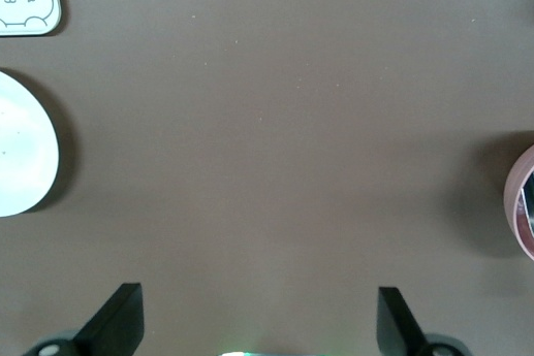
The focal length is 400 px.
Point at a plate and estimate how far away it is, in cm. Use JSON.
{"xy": [8, 156], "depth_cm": 59.3}
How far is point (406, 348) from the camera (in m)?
0.114
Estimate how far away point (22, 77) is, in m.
0.567
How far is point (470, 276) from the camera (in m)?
0.635
